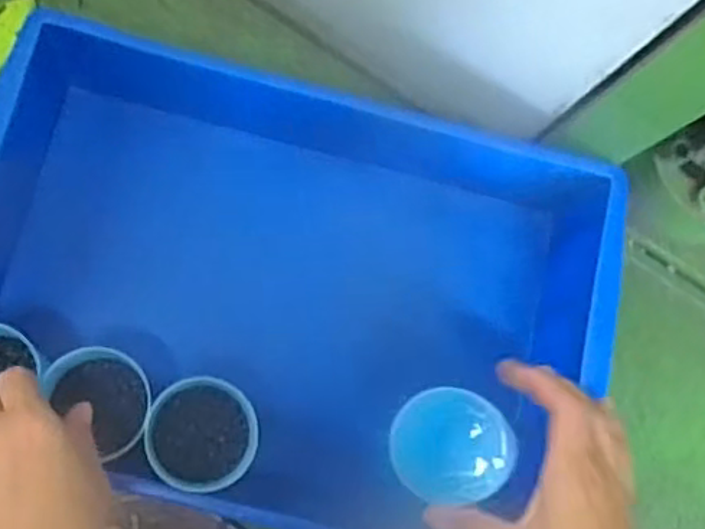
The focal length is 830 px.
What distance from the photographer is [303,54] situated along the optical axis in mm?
641

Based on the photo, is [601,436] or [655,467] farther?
[655,467]

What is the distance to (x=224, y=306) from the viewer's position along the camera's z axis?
600 mm

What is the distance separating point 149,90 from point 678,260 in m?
0.411

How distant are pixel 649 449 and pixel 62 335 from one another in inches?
17.31

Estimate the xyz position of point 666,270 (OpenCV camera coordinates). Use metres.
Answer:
(0.239, 0.004, 0.641)

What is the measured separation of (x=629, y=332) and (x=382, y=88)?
26.5cm

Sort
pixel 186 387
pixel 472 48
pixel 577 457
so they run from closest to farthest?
pixel 577 457 < pixel 186 387 < pixel 472 48

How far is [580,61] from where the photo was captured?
0.491 m

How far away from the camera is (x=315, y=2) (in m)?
0.608

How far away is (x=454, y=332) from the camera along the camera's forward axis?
1.999 ft

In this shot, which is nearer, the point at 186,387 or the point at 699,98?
the point at 699,98

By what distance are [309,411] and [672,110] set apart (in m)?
0.316

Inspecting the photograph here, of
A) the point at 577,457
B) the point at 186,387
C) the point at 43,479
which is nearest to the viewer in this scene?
the point at 43,479

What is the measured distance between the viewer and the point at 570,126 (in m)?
0.554

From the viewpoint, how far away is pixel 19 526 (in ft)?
1.174

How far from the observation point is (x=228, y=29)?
632 millimetres

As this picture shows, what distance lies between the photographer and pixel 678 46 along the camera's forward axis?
0.430m

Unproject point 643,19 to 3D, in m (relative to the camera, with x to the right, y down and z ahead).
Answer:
(0.148, -0.125, 0.424)

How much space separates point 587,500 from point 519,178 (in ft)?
0.764

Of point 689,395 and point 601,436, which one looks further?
point 689,395

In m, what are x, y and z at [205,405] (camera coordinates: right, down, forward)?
(-0.091, 0.087, 0.509)

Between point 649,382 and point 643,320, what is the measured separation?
4.7 cm
